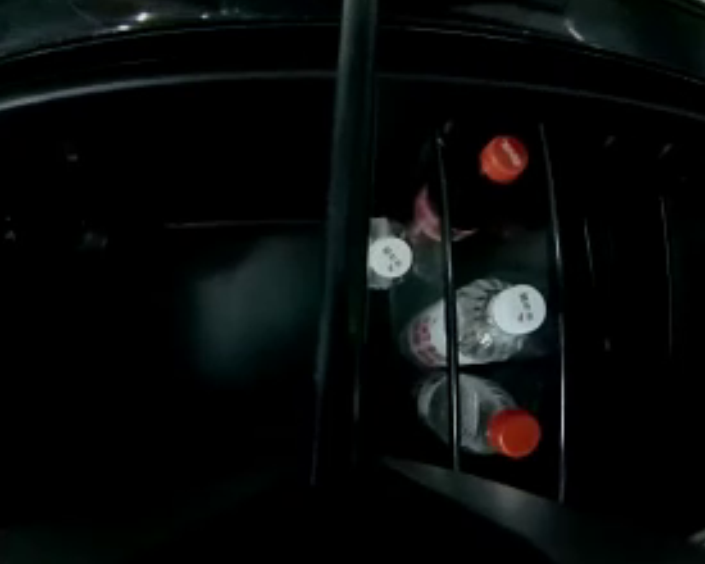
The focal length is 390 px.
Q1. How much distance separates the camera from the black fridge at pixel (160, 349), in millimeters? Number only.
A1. 498

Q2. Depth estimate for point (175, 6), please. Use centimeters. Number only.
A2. 17.1

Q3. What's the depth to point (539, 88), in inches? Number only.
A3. 9.1

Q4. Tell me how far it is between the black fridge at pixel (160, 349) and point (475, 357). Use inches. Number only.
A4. 16.2

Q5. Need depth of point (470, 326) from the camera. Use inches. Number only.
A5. 11.5

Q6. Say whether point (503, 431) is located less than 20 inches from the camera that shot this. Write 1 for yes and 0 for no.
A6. 1

